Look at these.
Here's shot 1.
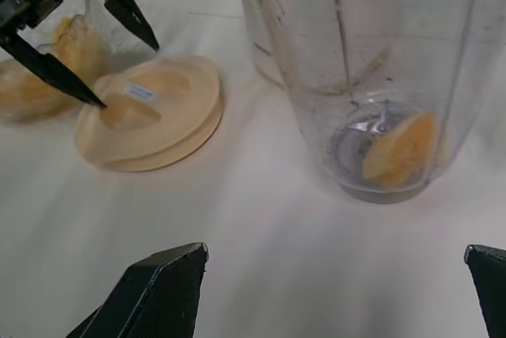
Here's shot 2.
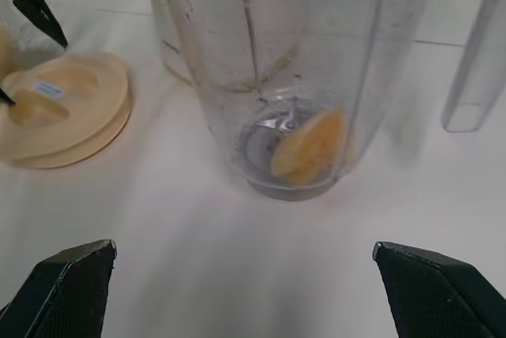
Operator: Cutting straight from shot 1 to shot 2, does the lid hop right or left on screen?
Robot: Left
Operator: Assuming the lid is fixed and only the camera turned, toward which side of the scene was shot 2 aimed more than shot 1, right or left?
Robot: Right
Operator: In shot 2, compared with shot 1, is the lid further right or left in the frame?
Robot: Left
